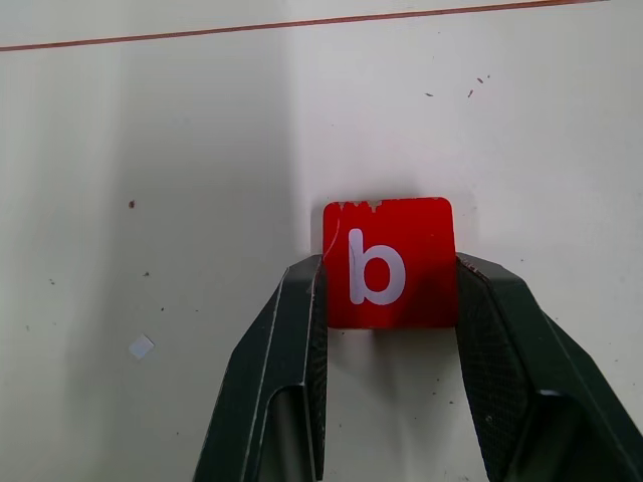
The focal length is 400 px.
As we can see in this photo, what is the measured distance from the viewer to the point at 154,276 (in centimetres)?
10.9

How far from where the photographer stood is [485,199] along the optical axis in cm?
10.8

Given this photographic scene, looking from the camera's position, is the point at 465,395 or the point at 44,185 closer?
the point at 465,395

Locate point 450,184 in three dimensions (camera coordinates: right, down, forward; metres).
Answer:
(0.037, -0.016, 0.109)

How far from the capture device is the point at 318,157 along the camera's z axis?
11.5 centimetres

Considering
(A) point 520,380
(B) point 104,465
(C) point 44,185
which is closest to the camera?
(A) point 520,380

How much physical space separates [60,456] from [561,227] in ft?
0.46

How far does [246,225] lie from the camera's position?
0.11 m

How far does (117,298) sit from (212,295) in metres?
0.03

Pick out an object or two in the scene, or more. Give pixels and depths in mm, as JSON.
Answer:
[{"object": "table", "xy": [152, 152], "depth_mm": 121}]

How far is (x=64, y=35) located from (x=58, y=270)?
8.5 centimetres

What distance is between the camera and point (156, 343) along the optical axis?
0.10 meters

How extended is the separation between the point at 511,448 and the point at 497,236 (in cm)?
5.5

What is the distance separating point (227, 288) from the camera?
0.10 m

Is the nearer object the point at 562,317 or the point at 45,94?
the point at 562,317

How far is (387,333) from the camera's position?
9.8 cm

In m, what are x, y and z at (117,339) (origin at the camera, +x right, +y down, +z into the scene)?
(-0.053, 0.026, 0.104)

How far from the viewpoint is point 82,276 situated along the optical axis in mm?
110
